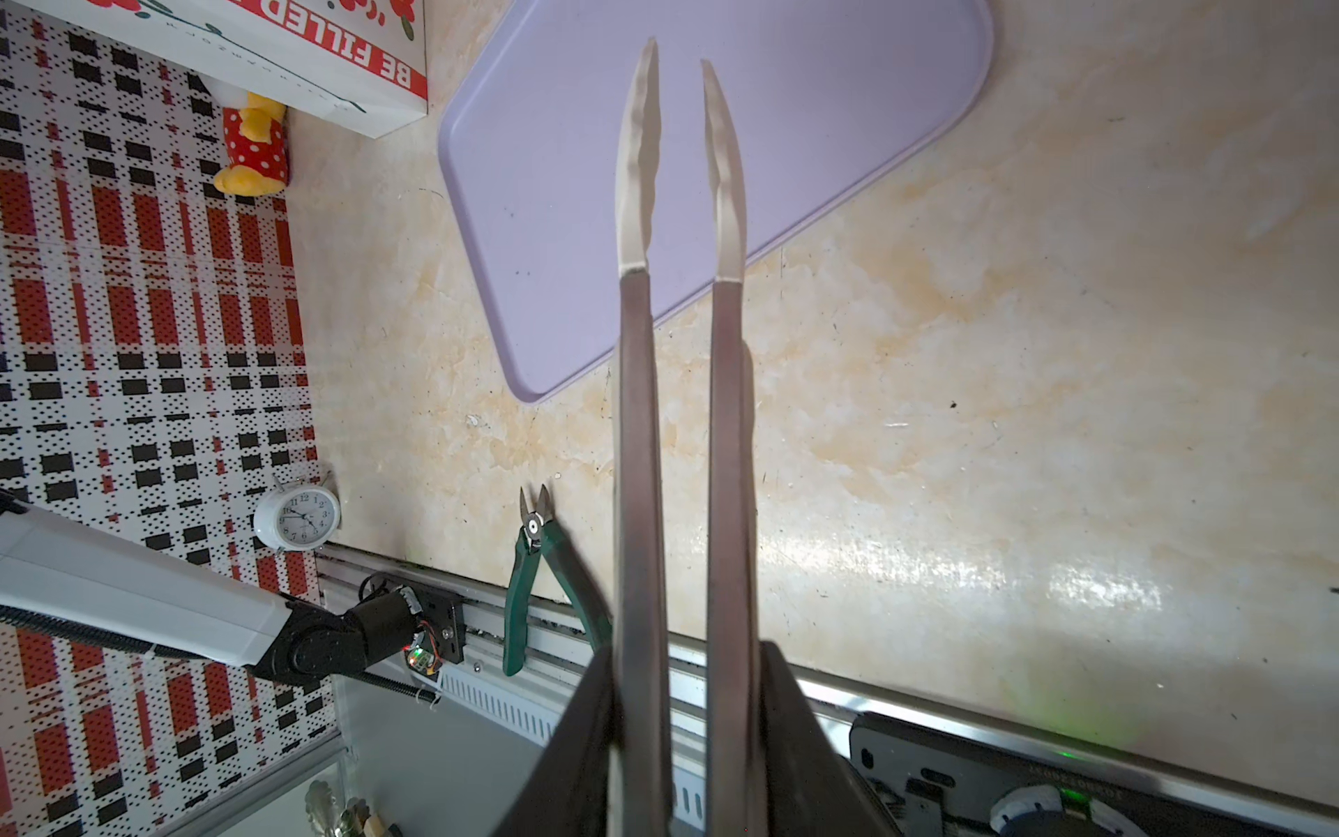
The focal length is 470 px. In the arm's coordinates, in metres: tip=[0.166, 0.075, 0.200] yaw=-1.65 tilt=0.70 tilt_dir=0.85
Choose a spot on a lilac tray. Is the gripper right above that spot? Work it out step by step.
Lilac tray: pixel (848, 79)
Spot straight below the gripper: (871, 486)
Error right in the image ≈ -0.014 m
Error up in the image ≈ 0.200 m
Image right, in the arm's axes = (cos(yaw), sin(yaw)) = (cos(-1.65), sin(-1.65)) = (-0.079, -0.997)
Image up, in the arm's axes = (-sin(yaw), cos(yaw)) = (0.997, -0.079)
Move = error right · image right + error up · image up = -0.014 · (-0.079, -0.997) + 0.200 · (0.997, -0.079) = (0.201, -0.002) m
Target = tip + move = (0.166, 0.075) + (0.201, -0.002) = (0.367, 0.073) m
Distance to move = √(0.201² + (-0.002)²) = 0.201 m
Lined up (within 0.02 m)? 0.201 ≥ 0.02, so no
